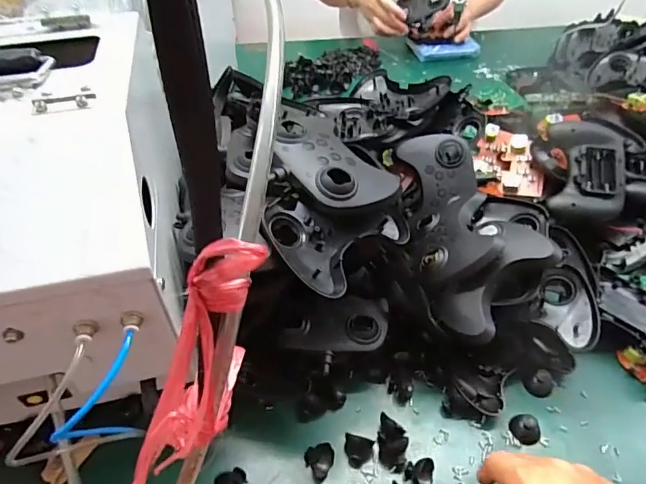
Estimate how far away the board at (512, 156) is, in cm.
62.5
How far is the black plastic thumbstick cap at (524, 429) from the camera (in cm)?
41.7
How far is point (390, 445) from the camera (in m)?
0.398
